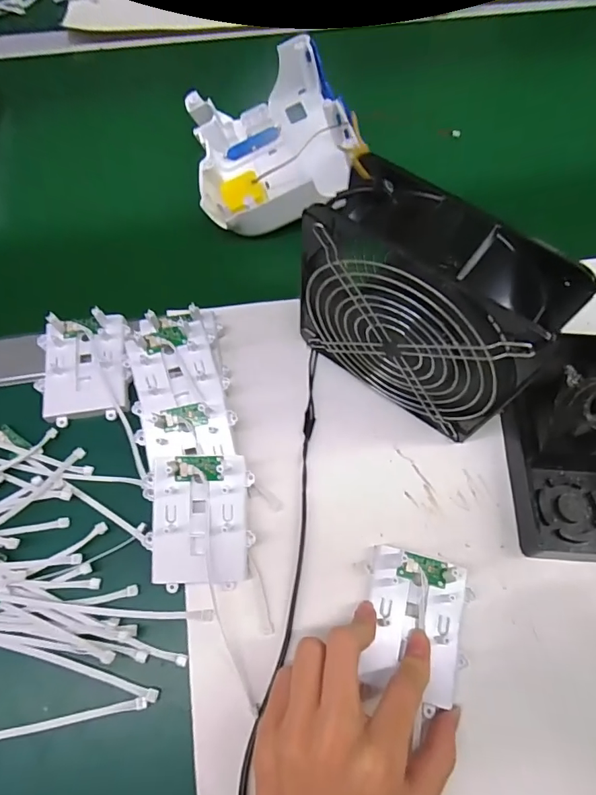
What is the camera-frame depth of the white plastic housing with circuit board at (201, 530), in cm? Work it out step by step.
Opposite edges: (201, 456), (201, 583)
Actual size across the line of sight ≈ 8.3 cm
Size in the image = 583 − 456 = 127 px
Focal length ≈ 470 px
Distance from the camera = focal length × actual size / size in the image = 470 × 8.3 / 127 = 30.7 cm
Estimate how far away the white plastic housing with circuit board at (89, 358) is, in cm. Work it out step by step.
Opposite edges: (93, 308), (92, 417)
Actual size across the line of sight ≈ 8.2 cm
Size in the image = √((93 − 92)² + (417 − 308)²) = 109 px
Distance from the camera = focal length × actual size / size in the image = 470 × 8.2 / 109 = 35.4 cm
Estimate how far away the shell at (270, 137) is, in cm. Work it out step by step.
Opposite edges: (200, 207), (357, 125)
Actual size across the line of sight ≈ 16.3 cm
Size in the image = √((357 − 200)² + (207 − 125)²) = 177 px
Distance from the camera = focal length × actual size / size in the image = 470 × 16.3 / 177 = 43.3 cm
